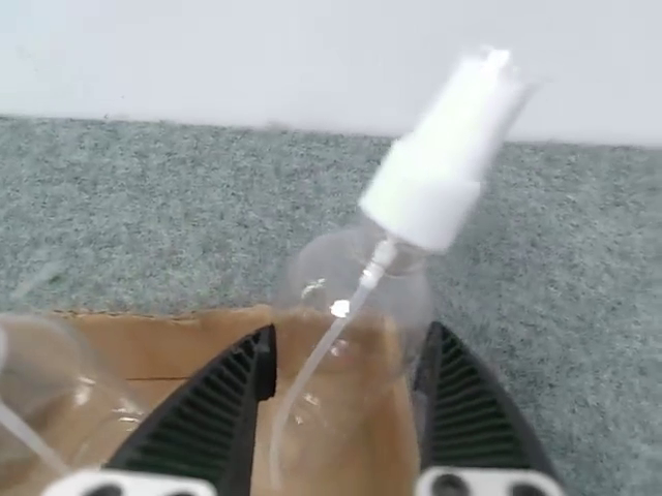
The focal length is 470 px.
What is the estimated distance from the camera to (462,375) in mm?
110

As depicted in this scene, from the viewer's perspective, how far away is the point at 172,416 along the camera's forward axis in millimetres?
94

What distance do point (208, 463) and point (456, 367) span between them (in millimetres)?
59

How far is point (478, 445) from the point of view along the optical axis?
0.290 ft

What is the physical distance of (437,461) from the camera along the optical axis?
3.32 inches

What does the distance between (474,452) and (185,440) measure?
0.054 m

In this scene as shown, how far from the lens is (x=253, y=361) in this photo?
119 mm

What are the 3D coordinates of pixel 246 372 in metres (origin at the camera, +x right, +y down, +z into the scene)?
(-0.023, 0.030, 0.115)

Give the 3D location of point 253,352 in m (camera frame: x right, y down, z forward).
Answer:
(-0.023, 0.027, 0.122)

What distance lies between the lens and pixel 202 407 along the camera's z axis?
0.098 m

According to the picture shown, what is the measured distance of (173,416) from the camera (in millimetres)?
94

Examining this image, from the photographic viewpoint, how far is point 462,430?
93 millimetres

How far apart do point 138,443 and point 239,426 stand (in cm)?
2.1

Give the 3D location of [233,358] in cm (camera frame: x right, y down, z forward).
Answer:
(-2.7, 2.8, 11.8)

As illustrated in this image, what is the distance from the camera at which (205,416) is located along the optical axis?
0.097m
